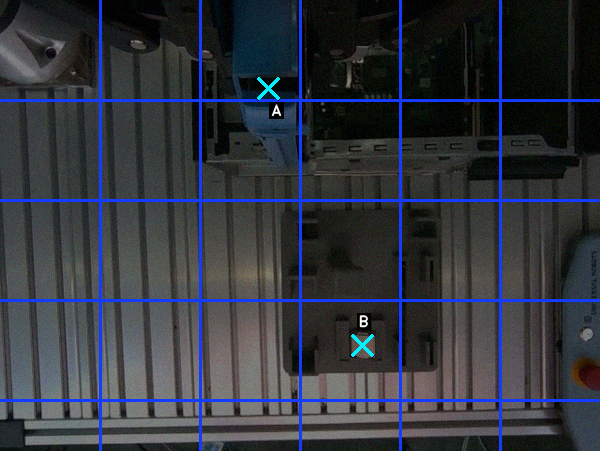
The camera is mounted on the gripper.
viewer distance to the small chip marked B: 19.2 inches
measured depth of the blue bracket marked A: 4.9 inches
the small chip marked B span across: 1.2 inches
